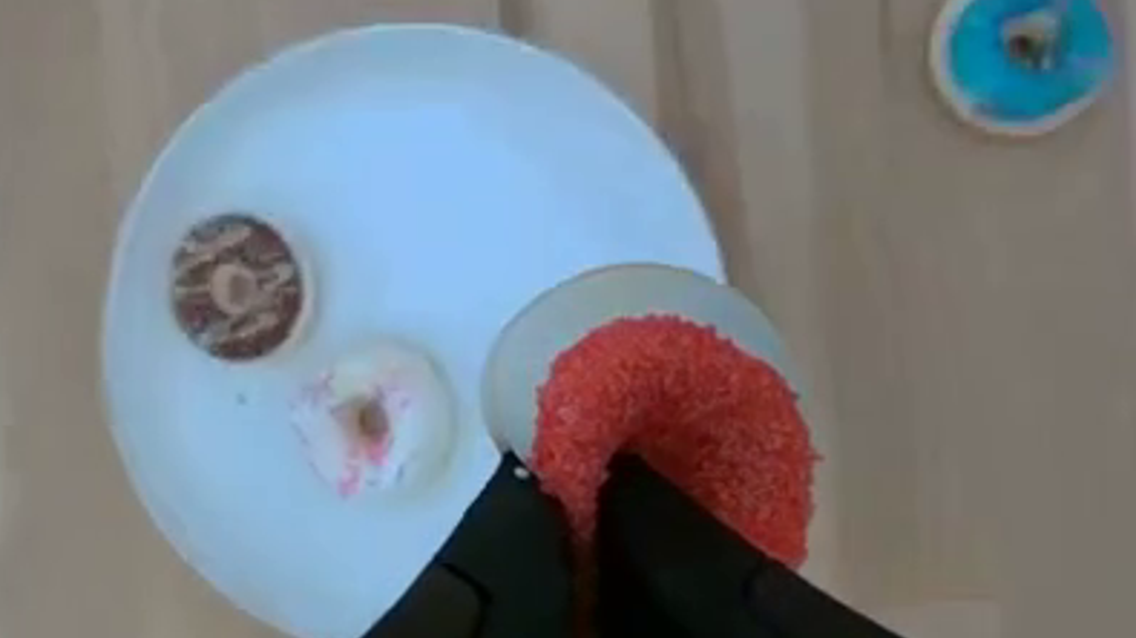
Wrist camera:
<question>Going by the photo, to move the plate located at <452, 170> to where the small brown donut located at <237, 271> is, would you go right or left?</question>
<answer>left</answer>
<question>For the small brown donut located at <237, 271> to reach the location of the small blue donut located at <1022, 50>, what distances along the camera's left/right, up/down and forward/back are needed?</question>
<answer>right 23.7cm; up 6.4cm; back 2.5cm</answer>
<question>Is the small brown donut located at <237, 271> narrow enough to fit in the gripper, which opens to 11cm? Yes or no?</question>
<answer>yes</answer>
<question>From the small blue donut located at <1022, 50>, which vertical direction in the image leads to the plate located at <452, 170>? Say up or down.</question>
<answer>down</answer>
